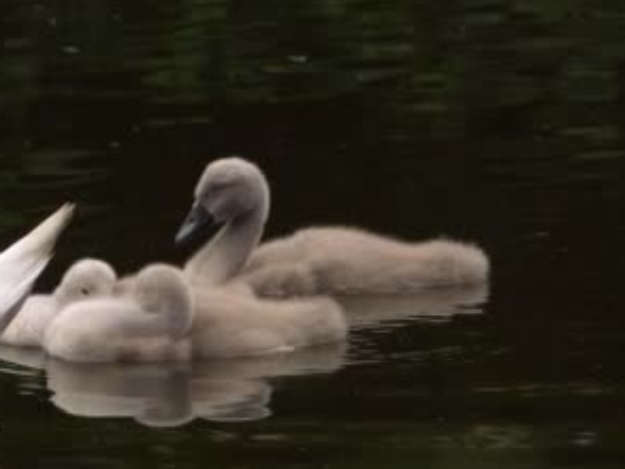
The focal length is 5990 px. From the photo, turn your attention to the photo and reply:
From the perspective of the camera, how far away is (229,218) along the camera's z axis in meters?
18.7

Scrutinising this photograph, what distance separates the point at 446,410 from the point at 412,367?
3.88ft

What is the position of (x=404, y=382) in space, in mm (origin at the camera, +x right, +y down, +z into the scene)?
(244, 395, 15957)

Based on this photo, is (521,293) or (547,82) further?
(547,82)

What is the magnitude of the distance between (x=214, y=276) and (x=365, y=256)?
1.56ft

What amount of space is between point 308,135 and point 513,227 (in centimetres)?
420

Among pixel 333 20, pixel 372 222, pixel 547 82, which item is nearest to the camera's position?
pixel 372 222

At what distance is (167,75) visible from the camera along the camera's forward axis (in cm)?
2726

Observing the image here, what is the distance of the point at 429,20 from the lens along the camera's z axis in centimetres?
2946

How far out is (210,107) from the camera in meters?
25.2

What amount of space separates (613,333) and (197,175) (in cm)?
573

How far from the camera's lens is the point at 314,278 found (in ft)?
61.2

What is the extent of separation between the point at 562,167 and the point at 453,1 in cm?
1006

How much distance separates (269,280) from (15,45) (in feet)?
38.1

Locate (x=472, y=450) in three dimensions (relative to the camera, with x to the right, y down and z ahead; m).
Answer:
(0.39, 0.52, 14.44)

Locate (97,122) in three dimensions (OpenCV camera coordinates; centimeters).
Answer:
(-88, -46, 2457)

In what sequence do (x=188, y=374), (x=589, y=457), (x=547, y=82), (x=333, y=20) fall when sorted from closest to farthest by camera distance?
(x=589, y=457)
(x=188, y=374)
(x=547, y=82)
(x=333, y=20)

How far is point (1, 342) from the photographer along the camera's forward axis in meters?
18.2

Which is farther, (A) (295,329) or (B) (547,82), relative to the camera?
(B) (547,82)

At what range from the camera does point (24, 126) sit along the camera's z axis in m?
24.5

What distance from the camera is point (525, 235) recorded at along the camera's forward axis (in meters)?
19.2

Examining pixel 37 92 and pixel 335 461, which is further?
pixel 37 92

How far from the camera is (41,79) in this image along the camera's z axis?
1081 inches
